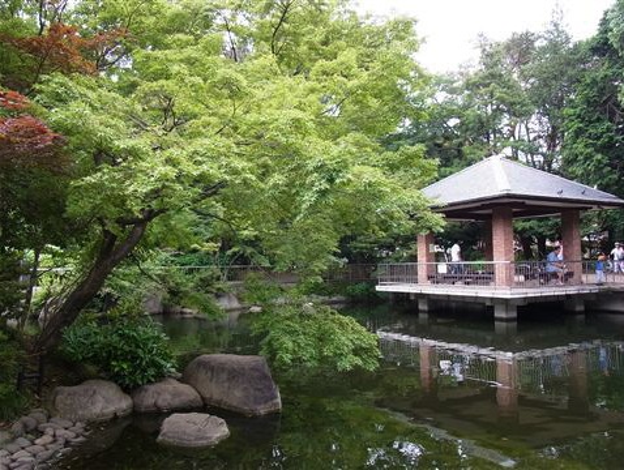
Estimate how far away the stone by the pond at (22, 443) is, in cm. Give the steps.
Opposite edges: (14, 441), (32, 443)
Real size ~ 22.0 cm
Size in pixels = sqrt((32 - 14)**2 + (443 - 441)**2) = 18 px
Focal length ~ 510 px
Depth = focal length * real size / size in pixels = 510 * 22.0 / 18 = 623.3 cm
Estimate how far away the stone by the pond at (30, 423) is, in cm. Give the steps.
Opposite edges: (19, 421), (38, 421)
Real size ~ 24.5 cm
Size in pixels = 38 - 19 = 19 px
Depth = focal length * real size / size in pixels = 510 * 24.5 / 19 = 657.6 cm
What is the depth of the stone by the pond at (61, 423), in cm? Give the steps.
Opposite edges: (49, 424), (73, 424)
Real size ~ 32.6 cm
Size in pixels = 73 - 49 = 24 px
Depth = focal length * real size / size in pixels = 510 * 32.6 / 24 = 692.8 cm
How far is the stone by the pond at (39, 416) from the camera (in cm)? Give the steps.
Opposite edges: (31, 410), (46, 422)
Real size ~ 25.9 cm
Size in pixels = sqrt((46 - 31)**2 + (422 - 410)**2) = 19 px
Depth = focal length * real size / size in pixels = 510 * 25.9 / 19 = 695.2 cm
